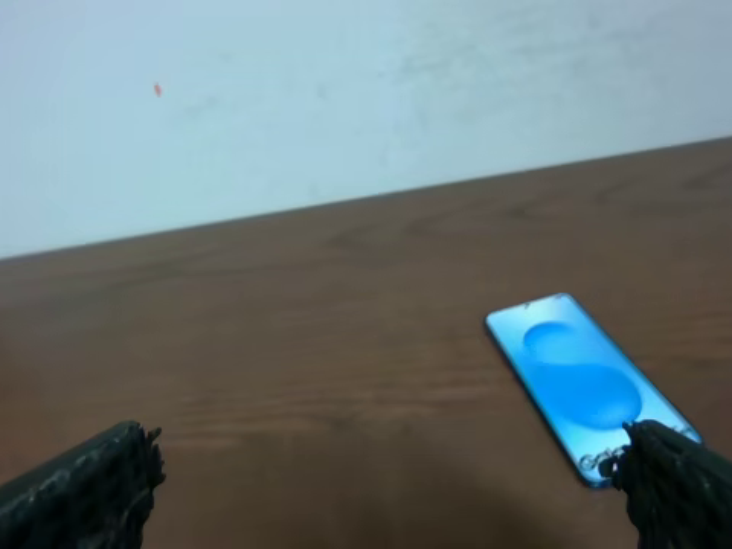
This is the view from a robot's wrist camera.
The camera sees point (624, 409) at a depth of 11.6 inches.
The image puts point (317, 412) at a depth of 13.7 inches.
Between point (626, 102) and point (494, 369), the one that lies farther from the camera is point (626, 102).
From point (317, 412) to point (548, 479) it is 6.1 inches.
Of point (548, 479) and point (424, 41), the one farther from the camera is point (424, 41).
